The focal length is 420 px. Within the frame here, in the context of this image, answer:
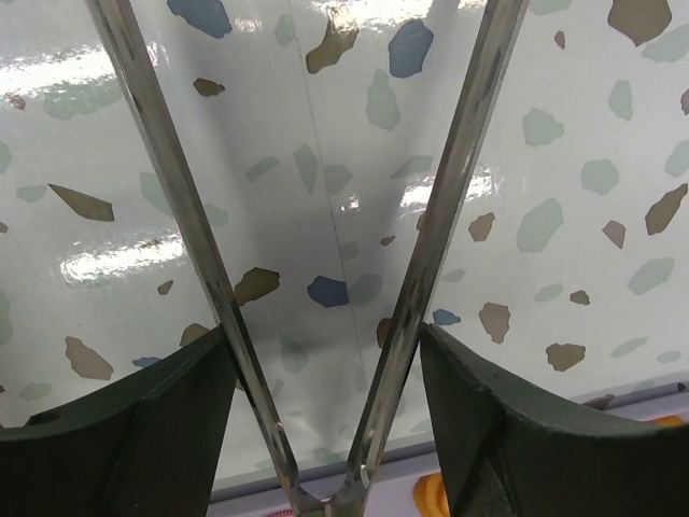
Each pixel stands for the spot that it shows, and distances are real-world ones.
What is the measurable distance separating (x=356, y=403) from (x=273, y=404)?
0.03m

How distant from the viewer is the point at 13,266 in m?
0.13

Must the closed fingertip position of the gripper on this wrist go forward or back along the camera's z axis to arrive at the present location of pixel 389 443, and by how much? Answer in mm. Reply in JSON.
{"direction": "forward", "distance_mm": 36}

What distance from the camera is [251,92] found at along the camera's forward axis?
0.388 ft

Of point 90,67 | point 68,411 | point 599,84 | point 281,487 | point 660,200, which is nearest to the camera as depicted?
point 68,411

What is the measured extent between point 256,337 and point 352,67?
0.316 ft

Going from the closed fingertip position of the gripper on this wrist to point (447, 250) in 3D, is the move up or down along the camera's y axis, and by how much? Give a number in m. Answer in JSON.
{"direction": "up", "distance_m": 0.028}

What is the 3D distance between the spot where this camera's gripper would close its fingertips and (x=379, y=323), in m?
0.02

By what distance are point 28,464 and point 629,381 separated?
0.720 feet

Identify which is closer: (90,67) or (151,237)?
(90,67)

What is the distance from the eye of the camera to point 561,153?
0.14m

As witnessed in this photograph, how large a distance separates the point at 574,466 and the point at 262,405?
12.5 centimetres

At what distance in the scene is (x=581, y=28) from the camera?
0.12 meters

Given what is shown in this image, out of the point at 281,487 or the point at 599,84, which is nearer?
the point at 599,84

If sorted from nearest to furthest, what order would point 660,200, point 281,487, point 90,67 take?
point 90,67, point 660,200, point 281,487

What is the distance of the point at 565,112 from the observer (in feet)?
0.44

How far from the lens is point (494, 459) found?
7.5 centimetres

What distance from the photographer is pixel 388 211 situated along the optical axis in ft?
0.46

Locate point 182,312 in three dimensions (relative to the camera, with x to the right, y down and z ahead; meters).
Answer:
(-0.058, 0.018, 0.145)

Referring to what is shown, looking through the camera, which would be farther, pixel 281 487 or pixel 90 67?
pixel 281 487

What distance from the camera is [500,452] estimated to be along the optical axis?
0.237 ft

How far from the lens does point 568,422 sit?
0.07m

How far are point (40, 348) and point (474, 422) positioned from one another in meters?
0.14

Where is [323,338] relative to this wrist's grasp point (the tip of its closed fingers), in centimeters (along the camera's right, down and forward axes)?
(-0.2, 0.4, 0.9)

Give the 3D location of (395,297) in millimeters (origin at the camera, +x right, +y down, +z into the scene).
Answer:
(16, 13, 154)

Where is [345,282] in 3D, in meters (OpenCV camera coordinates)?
(-0.002, 0.007, 0.148)

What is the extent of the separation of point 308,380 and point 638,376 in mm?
151
